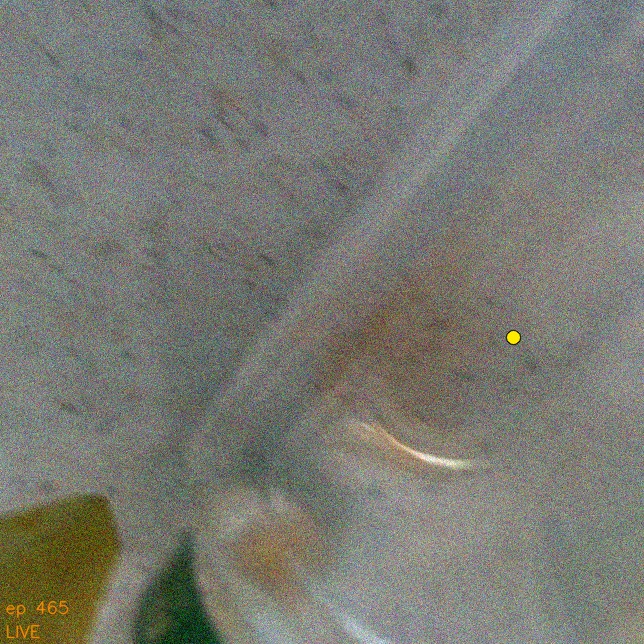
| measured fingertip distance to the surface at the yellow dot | 0.05 metres |
